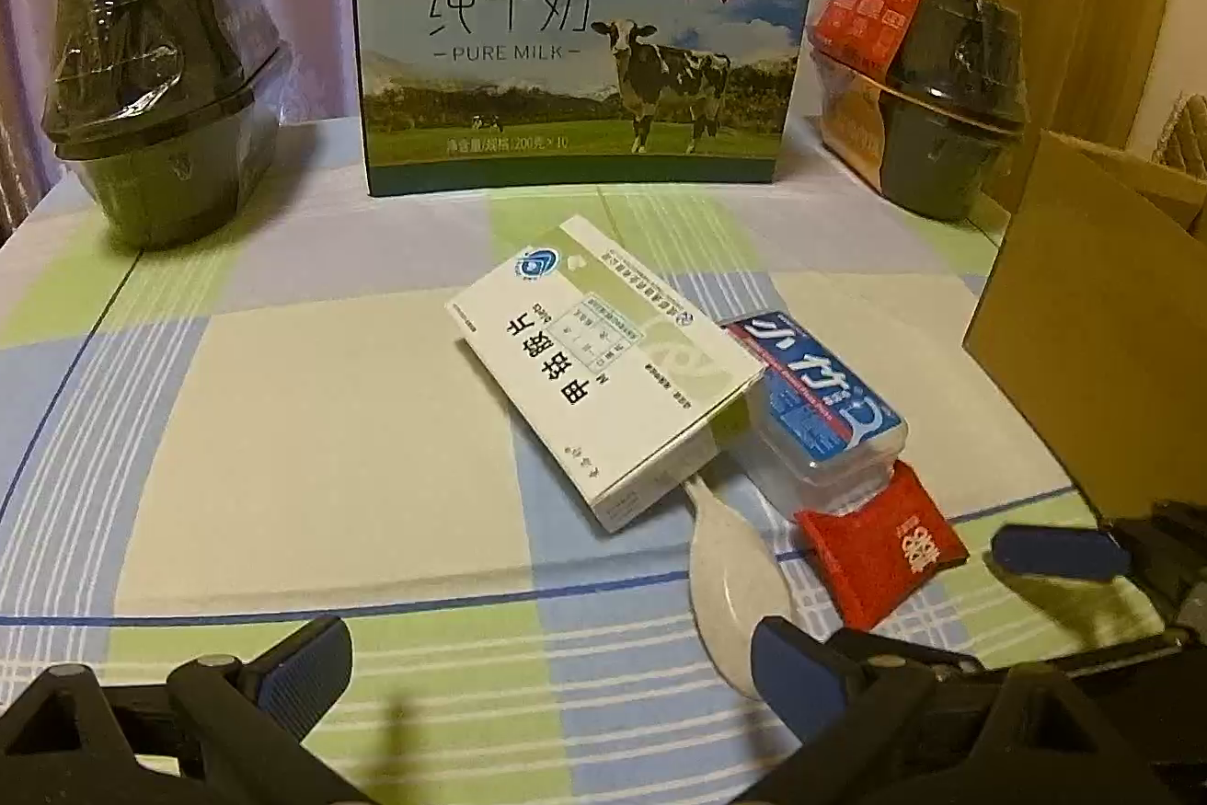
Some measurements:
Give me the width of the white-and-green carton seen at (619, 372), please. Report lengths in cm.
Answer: To grasp the white-and-green carton seen at (619, 372), the gripper must open about 6.9cm.
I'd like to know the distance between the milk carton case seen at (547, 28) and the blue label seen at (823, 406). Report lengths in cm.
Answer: The real-world distance between the milk carton case seen at (547, 28) and the blue label seen at (823, 406) is approximately 26.0cm.
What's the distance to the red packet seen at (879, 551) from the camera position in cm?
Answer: Looking through the camera, the red packet seen at (879, 551) is about 20.7cm away.
